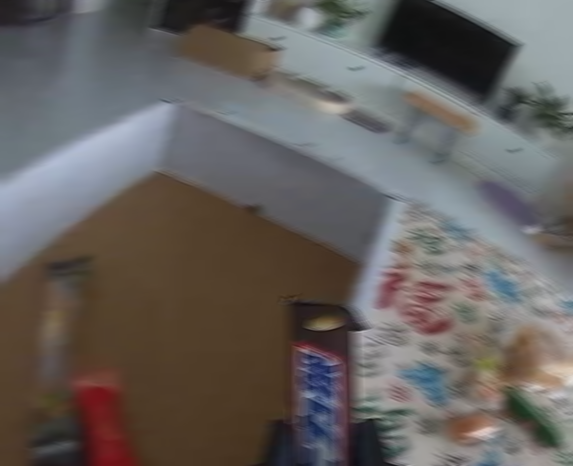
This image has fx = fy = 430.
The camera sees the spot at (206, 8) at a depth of 116.9 inches.
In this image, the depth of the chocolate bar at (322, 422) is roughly 4.1 inches.
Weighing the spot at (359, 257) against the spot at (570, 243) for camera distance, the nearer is the spot at (359, 257).
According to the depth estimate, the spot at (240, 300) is 16.2 inches from the camera.
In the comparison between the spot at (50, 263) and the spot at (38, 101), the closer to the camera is the spot at (50, 263).
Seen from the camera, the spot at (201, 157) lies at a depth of 20.8 inches.
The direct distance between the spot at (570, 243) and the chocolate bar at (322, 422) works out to 100.8 inches.
